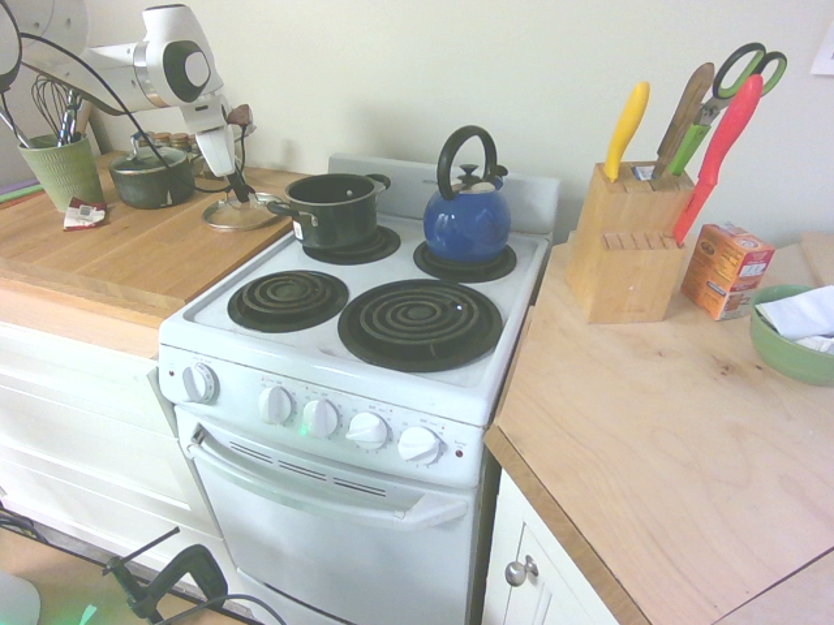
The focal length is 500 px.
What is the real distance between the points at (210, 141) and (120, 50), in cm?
17.0
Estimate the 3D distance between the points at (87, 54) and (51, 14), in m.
0.247
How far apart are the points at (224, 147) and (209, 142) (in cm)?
2.5
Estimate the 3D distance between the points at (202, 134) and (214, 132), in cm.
2.0
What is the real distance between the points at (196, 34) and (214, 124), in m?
0.137
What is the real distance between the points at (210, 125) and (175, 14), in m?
0.162
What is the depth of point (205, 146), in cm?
85.1
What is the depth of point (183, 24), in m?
0.783
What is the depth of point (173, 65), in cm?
73.9
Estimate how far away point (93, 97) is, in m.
0.757
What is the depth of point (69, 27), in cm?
54.8
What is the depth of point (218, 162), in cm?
86.8
